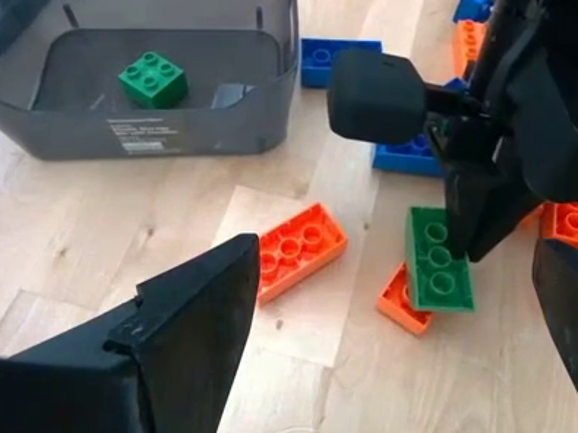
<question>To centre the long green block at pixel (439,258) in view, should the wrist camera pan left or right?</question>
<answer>right</answer>
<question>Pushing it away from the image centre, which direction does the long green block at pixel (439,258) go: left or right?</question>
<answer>right</answer>
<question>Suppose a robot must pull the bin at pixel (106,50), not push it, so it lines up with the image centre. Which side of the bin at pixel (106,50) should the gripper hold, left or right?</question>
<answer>right</answer>
